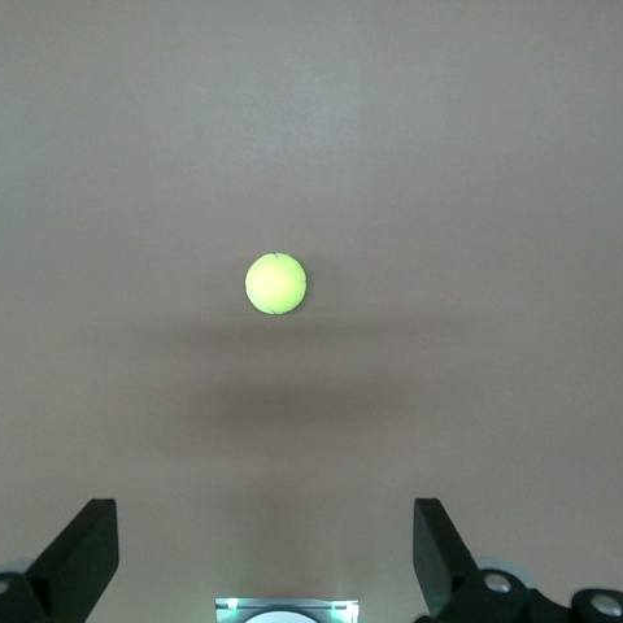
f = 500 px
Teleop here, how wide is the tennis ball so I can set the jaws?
roughly 2.5 in
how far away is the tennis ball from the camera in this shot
roughly 20.8 in
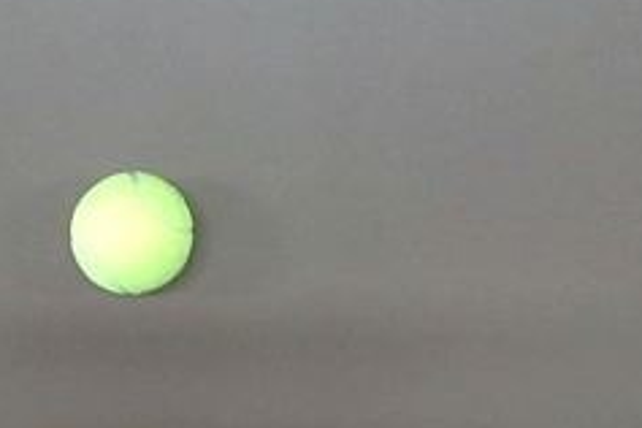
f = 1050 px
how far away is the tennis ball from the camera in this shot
roughly 21.8 in
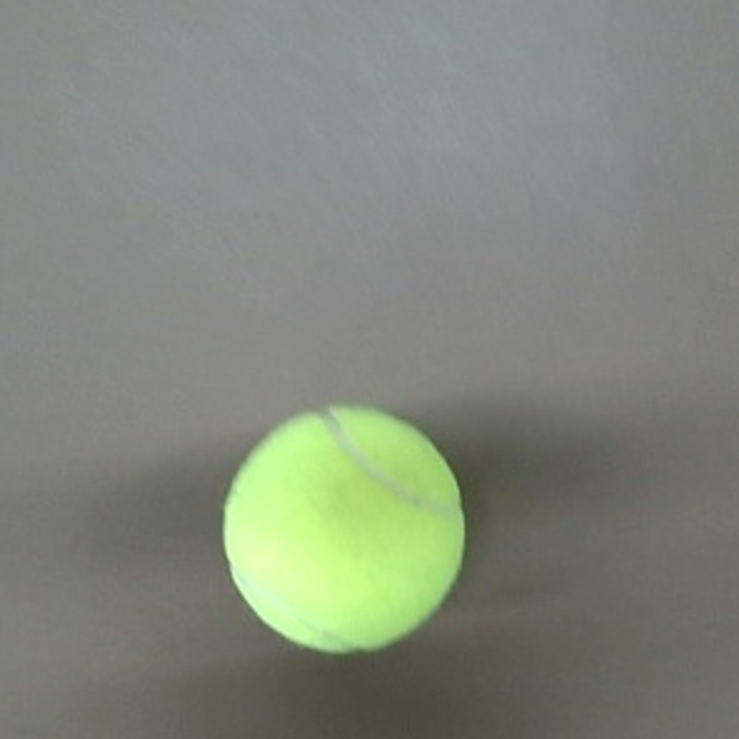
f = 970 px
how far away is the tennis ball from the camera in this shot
roughly 9.8 in
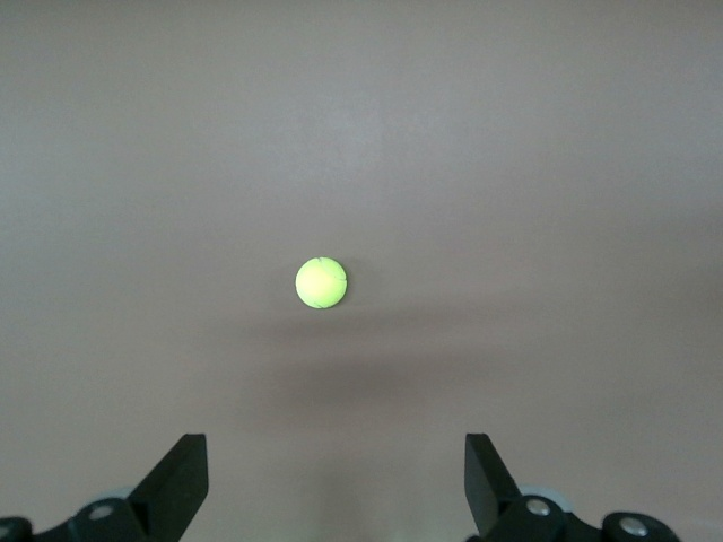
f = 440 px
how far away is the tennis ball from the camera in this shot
roughly 21.7 in
